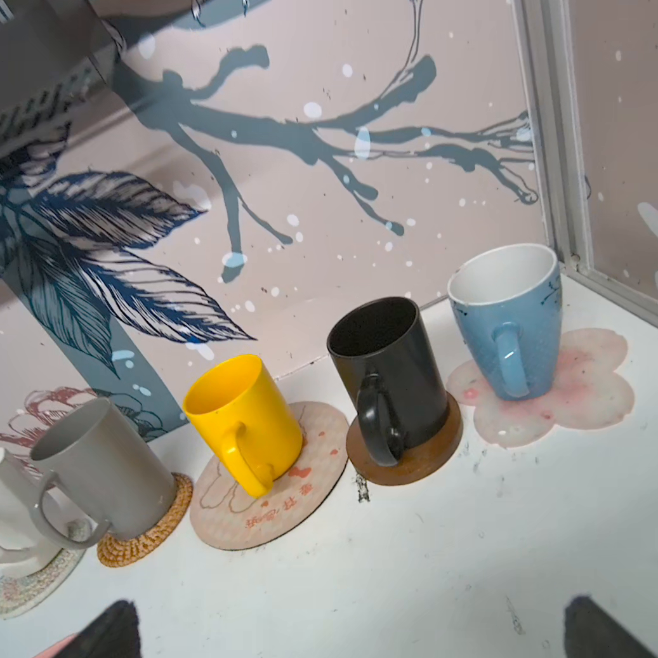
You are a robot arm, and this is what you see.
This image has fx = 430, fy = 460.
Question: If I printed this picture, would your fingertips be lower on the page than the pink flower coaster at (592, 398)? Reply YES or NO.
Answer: YES

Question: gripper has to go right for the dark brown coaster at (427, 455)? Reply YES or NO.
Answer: YES

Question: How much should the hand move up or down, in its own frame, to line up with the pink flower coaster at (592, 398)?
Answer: down 8.2 cm

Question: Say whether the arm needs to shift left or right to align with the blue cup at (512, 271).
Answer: right

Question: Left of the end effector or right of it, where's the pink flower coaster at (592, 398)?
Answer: right

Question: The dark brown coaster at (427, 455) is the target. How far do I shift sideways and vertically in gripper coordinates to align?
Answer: right 6.6 cm, down 12.8 cm

